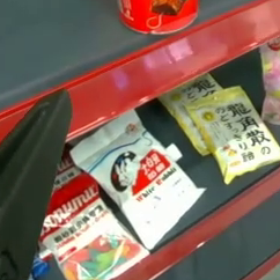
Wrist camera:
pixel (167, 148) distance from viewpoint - 69.2 centimeters
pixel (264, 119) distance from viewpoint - 74.3 centimeters
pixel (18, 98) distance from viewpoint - 27.0 centimeters
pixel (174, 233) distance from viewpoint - 63.3 centimeters
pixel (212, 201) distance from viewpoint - 65.7 centimeters
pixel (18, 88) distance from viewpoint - 27.4 centimeters
